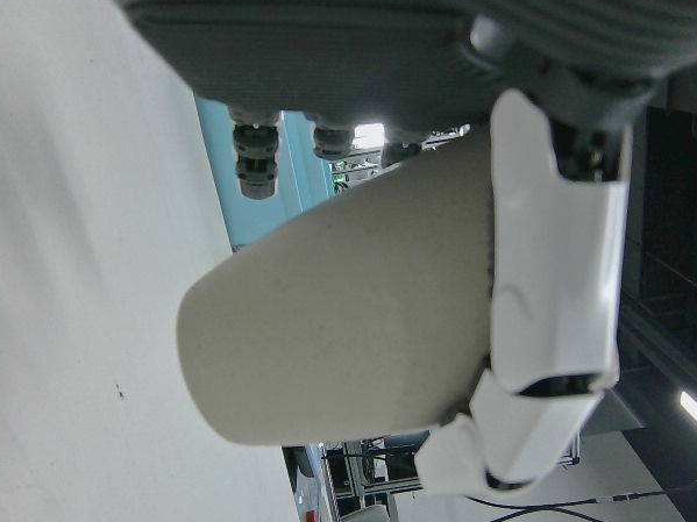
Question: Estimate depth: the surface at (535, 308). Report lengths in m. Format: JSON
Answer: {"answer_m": 0.081}

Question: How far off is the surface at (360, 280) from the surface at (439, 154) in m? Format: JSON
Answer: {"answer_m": 0.032}

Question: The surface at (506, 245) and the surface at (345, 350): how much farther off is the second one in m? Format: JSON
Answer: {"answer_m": 0.027}

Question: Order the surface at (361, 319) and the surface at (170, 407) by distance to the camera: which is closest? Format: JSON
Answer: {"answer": "surface at (361, 319)"}

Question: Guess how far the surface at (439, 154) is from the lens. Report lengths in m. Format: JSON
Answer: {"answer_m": 0.115}

